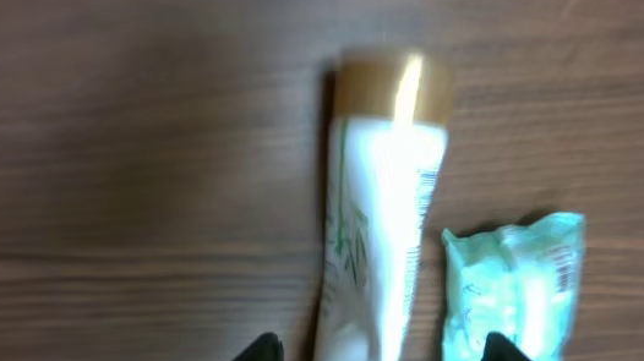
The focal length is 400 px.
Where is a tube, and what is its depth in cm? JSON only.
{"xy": [392, 96], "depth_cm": 14.8}
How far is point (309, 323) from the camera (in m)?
0.211
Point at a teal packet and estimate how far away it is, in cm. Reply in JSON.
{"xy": [514, 266], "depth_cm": 20.2}
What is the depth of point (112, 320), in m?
0.184
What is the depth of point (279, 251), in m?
0.197
